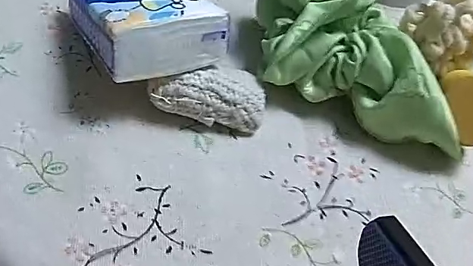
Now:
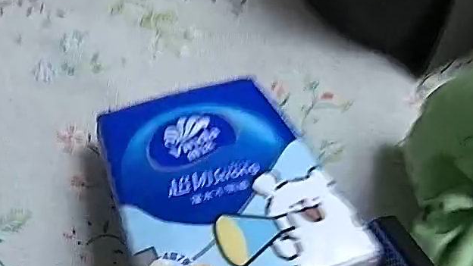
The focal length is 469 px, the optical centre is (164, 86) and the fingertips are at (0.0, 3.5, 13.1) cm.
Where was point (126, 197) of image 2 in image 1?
[91, 0]
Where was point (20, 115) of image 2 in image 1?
out of view
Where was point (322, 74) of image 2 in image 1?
out of view
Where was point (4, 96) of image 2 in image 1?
out of view
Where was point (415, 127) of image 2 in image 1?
out of view
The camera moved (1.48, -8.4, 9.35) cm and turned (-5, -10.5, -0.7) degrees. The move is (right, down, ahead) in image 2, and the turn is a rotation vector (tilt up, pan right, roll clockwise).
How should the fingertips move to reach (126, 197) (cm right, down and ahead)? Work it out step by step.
Match in image 1: (91, 0)
Lens distortion: small
Corrected for the turn = (91, 0) rotated by (5, 10.5, 0.7) degrees = (178, -42)
Parallax in y = -42 - 197 = -239 px
Pixels from centre = -42 - 86 = -128 px
Depth = (focal length * move down - pixels from centre * move ahead) / parallax = (469 * (-8.4) - (-128) * 9.35) / (-239) = (-3939.6 - (-1196.8)) / (-239) = -2742.8 / (-239) = 11.5 cm
Right of the camera = (x - centre x) * depth / focal length = (126 - 164) * 11.5 / 469 = -0.9 cm
Down from the camera = (y - centre y) * depth / focal length = (197 - 86) * 11.5 / 469 = 2.7 cm
From the fingertips = (right, down, depth) - fingertips = (-0.9, 2.7, 11.5) - (0.0, 3.5, 13.1) = (-0.9, -0.8, -1.6) cm
Between the fingers? maybe
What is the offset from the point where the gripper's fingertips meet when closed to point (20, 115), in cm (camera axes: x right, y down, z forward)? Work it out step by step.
Match in image 1: out of view, so can't triangulate
Estimated depth ≈ 16.5 cm
Right of the camera ≈ -5.2 cm
Down from the camera ≈ 1.1 cm
From the fingertips = (right, down, depth) - fingertips = (-5.2, 1.1, 16.5) - (0.0, 3.5, 13.1) = (-5.2, -2.4, 3.4) cm
Between the fingers? no
